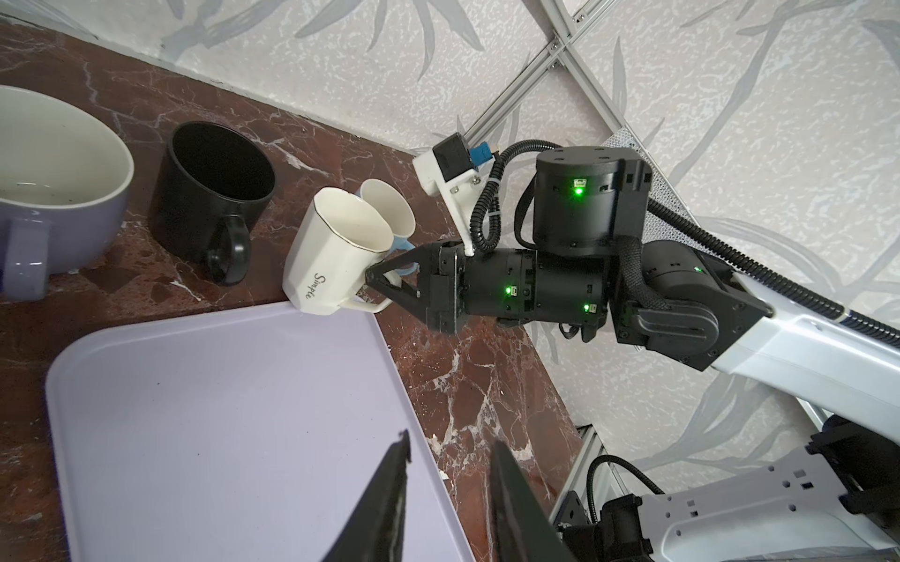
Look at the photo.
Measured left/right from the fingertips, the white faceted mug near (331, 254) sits 105 mm to the left.
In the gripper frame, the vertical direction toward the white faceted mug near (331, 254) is down.
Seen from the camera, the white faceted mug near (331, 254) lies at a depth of 284 mm.
